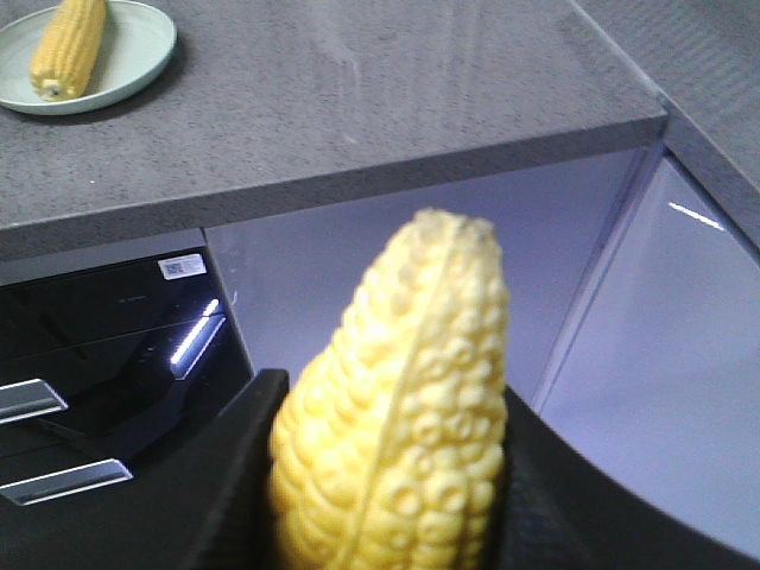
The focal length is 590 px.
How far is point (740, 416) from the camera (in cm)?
58.7
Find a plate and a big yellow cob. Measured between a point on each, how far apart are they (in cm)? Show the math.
Plate: pixel (138, 42), depth ≈ 65.9 cm
Big yellow cob: pixel (62, 64), depth ≈ 56.9 cm
Gap across the image ≈ 6.7 cm
Depth gap = 65.9 − 56.9 = 9.0 cm
Straight-line distance = √(gap across the image² + depth gap²) = √(6.7² + 9.0²) = 11.2 cm
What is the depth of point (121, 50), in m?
0.653
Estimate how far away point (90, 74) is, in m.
0.603
